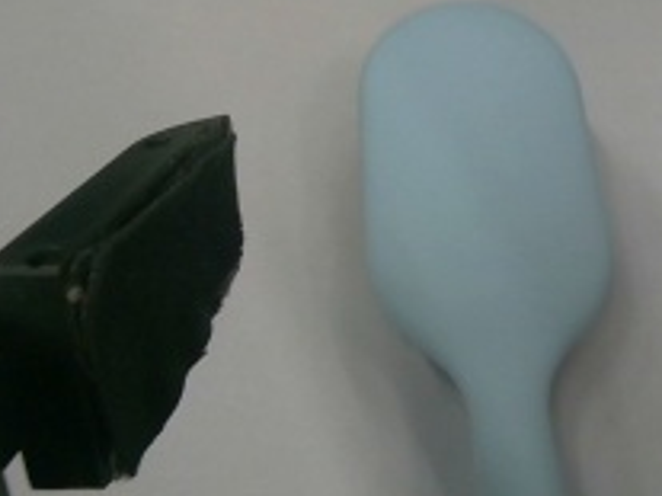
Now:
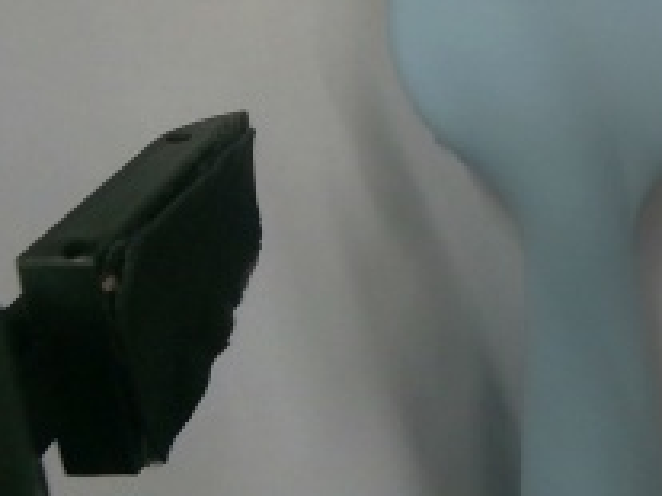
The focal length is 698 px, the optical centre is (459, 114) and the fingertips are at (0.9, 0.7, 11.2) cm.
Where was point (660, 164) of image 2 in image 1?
[567, 341]
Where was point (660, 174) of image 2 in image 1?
[568, 348]
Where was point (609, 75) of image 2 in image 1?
[526, 276]
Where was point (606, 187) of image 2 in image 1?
[527, 357]
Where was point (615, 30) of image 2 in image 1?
[528, 243]
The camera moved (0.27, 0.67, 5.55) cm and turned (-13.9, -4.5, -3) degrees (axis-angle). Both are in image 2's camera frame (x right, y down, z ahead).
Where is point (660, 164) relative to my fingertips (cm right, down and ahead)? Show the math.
Match in image 1: (567, 341)
Lens distortion: small
With the camera's turn undone = (567, 341) rotated by (13.9, 4.5, 3) degrees = (610, 173)
Disparity in x = 610 - 660 = -50 px
Pixels from centre = 610 - 459 = 151 px
Depth = (focal length × move right - pixels from centre × move ahead) / disparity = (698 × 0.27 - 151 × 5.55) / (-50) = (188.46 - 838.05) / (-50) = -649.59 / (-50) = 13.0 cm
Right of the camera = (x - centre x) × depth / focal length = (660 - 459) × 13.0 / 698 = 3.7 cm
Down from the camera = (y - centre y) × depth / focal length = (164 - 114) × 13.0 / 698 = 0.9 cm
Offset = (right, down, depth) - fingertips = (3.7, 0.9, 13.0) - (0.9, 0.7, 11.2) = (2.8, 0.2, 1.8) cm
Between the fingers? no
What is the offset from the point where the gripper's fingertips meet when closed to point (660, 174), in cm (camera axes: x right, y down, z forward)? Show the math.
Match in image 1: (568, 348)
Lens distortion: small
With the camera's turn undone = (568, 348) rotated by (13.9, 4.5, 3) degrees = (611, 179)
Disparity in x = 611 - 660 = -49 px
Pixels from centre = 611 - 459 = 152 px
Depth = (focal length × move right - pixels from centre × move ahead) / disparity = (698 × 0.27 - 152 × 5.55) / (-49) = (188.46 - 843.6) / (-49) = -655.14 / (-49) = 13.4 cm
Right of the camera = (x - centre x) × depth / focal length = (660 - 459) × 13.4 / 698 = 3.9 cm
Down from the camera = (y - centre y) × depth / focal length = (174 - 114) × 13.4 / 698 = 1.2 cm
Offset = (right, down, depth) - fingertips = (3.9, 1.2, 13.4) - (0.9, 0.7, 11.2) = (3.0, 0.5, 2.2) cm
Between the fingers? no
